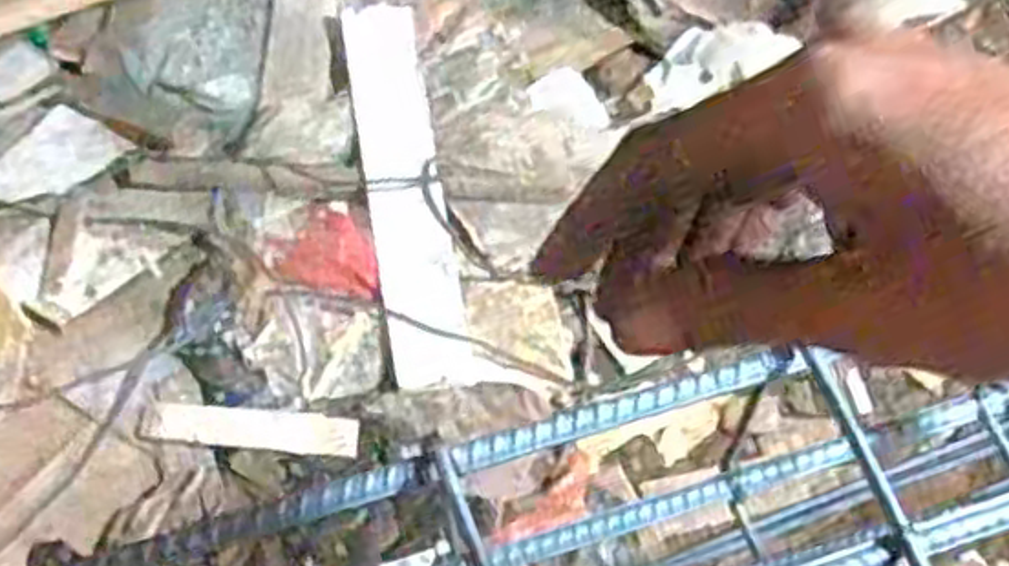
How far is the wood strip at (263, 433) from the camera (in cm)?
141.5
